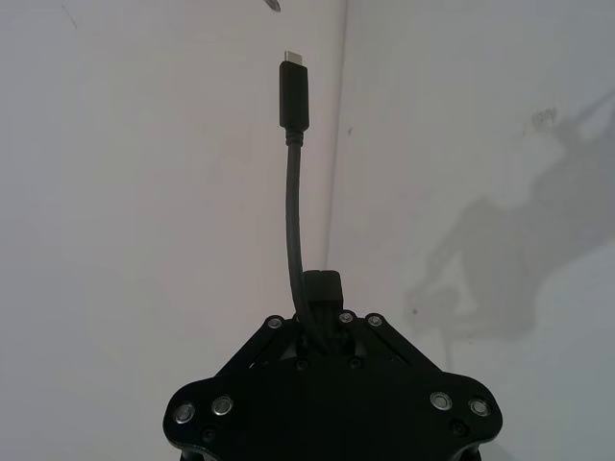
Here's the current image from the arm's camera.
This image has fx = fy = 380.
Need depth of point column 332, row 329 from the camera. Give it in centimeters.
around 14 centimeters
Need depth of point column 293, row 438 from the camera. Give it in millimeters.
around 87 millimeters
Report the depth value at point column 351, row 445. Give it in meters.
around 0.09 meters
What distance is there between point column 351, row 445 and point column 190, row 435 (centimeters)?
around 4 centimeters
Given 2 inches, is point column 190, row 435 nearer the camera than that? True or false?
false
